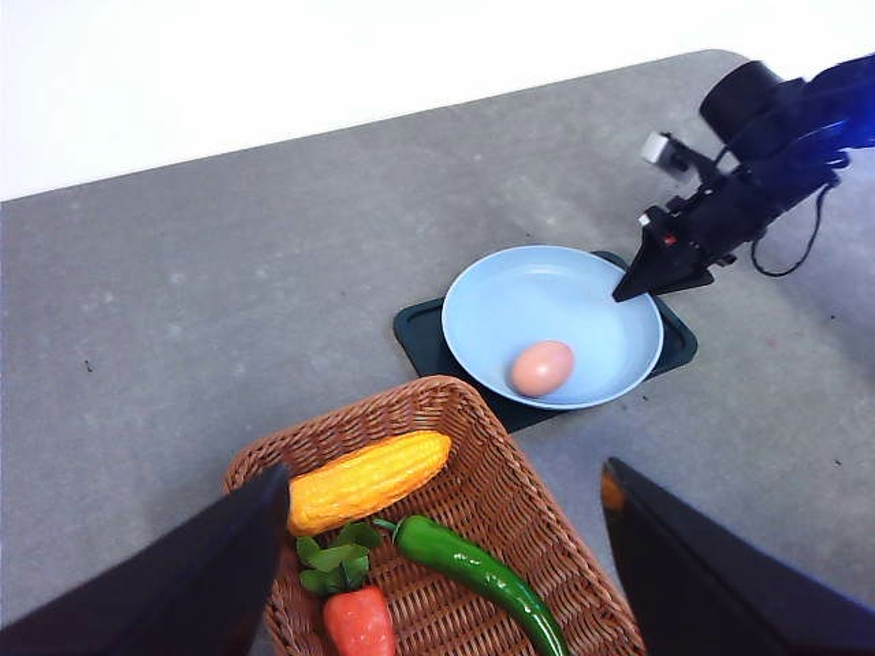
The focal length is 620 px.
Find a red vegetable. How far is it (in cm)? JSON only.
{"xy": [358, 622], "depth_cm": 38.2}
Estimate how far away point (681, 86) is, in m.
1.01
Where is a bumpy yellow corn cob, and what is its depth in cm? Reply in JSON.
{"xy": [367, 479], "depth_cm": 44.0}
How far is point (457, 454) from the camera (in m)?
0.50
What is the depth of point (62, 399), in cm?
53.6
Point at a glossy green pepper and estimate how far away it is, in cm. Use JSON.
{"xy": [472, 576], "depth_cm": 41.8}
